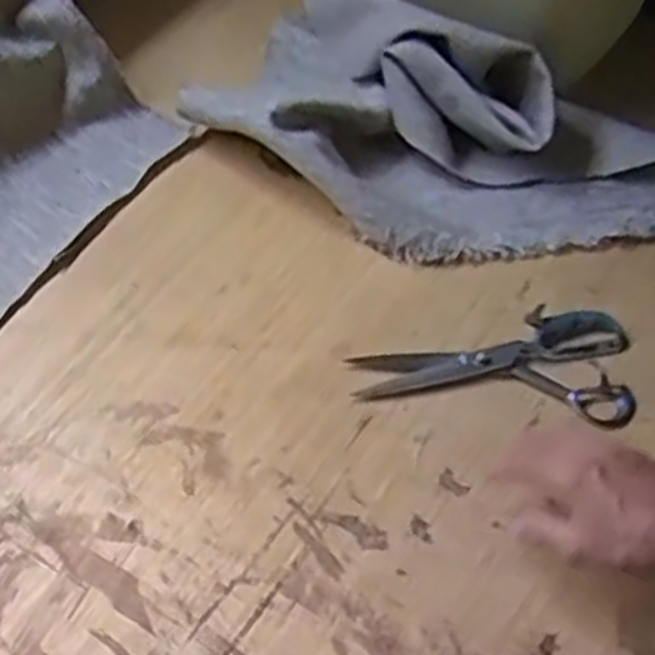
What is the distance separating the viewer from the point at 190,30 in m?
1.058

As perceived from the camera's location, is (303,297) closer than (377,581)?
No

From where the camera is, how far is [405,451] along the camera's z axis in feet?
2.529

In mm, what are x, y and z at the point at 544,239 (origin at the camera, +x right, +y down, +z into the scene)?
(198, -76, 909)

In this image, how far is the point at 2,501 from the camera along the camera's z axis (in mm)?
711

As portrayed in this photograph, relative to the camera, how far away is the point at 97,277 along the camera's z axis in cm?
85.3

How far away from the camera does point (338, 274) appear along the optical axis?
878 millimetres

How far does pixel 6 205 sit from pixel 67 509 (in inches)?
13.14

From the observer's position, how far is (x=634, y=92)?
3.835 ft

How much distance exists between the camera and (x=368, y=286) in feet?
2.854

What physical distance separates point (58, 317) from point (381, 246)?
0.305m

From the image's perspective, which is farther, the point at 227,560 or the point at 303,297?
the point at 303,297

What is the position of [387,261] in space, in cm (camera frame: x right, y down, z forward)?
(5.3, -5.7, 88.8)

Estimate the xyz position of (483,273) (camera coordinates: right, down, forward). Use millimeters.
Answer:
(141, -45, 890)

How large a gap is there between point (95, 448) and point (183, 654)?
19.3 centimetres

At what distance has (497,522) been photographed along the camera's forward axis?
73.7 centimetres

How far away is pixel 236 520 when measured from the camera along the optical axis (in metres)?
0.720

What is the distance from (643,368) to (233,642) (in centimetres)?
43.5

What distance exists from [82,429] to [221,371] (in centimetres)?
13.0

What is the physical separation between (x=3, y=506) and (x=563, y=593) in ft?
1.461
